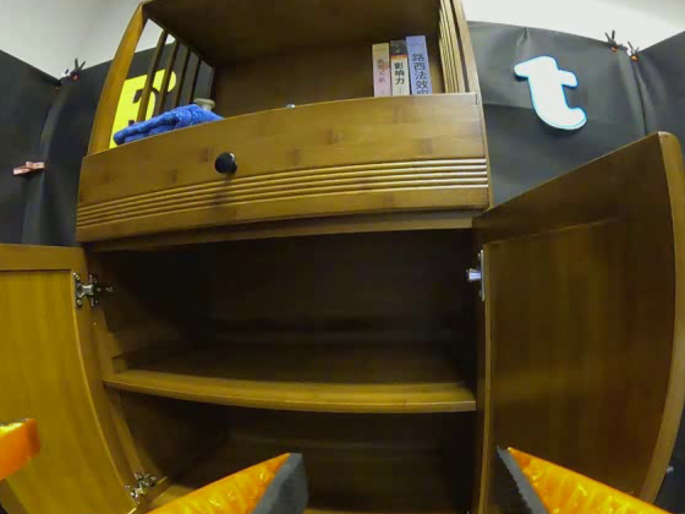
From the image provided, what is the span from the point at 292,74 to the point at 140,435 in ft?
2.957

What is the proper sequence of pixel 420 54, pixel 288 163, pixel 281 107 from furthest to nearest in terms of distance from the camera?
1. pixel 281 107
2. pixel 420 54
3. pixel 288 163

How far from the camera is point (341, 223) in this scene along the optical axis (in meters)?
0.420

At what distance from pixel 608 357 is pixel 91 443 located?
2.044 ft

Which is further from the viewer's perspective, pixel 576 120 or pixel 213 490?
pixel 576 120

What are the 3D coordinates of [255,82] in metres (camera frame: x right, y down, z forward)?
(-0.224, -0.479, 0.856)

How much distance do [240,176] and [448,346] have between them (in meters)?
0.476

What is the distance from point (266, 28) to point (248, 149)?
53.4 centimetres

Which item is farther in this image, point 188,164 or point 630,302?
point 188,164

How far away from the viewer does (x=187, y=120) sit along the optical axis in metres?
0.490

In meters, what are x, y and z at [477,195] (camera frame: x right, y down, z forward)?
(0.138, -0.074, 0.384)

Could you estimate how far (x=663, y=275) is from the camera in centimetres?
10.9

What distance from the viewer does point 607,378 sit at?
14.5 cm

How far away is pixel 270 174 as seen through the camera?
424mm

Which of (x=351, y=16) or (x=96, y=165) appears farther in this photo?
(x=351, y=16)

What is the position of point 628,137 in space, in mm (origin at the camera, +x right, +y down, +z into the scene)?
(859, -443, 926)

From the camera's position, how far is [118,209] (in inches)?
18.44

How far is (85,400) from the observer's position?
0.443m

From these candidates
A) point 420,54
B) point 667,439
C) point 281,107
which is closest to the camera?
point 667,439

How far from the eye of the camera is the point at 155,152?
1.501 ft

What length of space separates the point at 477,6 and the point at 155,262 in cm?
131.7

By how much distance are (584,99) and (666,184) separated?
3.830ft

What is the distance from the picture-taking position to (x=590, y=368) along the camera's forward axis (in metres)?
0.162
